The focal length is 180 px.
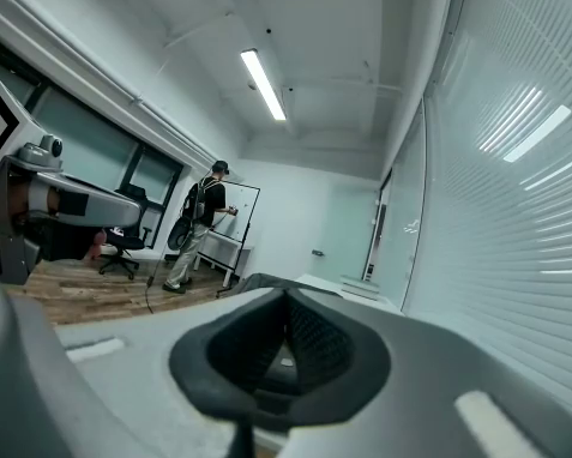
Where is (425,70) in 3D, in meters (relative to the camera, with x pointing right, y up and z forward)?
(1.107, 1.186, 0.857)

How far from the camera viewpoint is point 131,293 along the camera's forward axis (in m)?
1.66

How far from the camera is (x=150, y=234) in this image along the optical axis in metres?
3.09

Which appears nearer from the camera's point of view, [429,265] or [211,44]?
[429,265]

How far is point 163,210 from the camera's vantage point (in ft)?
10.62

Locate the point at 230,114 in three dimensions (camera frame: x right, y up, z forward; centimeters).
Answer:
(-126.2, 254.0, 344.9)

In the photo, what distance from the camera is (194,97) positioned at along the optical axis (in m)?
2.54

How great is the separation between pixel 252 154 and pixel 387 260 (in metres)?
3.74

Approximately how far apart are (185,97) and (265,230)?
2928 millimetres

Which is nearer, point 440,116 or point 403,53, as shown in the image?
point 440,116

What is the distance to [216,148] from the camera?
11.411 feet

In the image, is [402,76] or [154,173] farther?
[154,173]

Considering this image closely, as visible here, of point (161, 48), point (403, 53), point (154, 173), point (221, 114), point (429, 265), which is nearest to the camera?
point (429, 265)

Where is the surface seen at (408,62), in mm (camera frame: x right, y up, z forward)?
(1489, 1908, 1341)

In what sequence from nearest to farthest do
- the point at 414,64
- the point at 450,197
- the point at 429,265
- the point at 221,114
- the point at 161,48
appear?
the point at 450,197 → the point at 429,265 → the point at 414,64 → the point at 161,48 → the point at 221,114

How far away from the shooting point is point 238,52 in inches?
75.46

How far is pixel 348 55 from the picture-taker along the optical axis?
1.67 m

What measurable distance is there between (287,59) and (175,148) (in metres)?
2.39

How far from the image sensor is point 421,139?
3.605 feet

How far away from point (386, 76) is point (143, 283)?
4.38 metres

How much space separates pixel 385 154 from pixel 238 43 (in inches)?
123.10

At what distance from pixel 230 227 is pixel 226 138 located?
211.2 cm

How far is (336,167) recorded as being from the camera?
3380mm
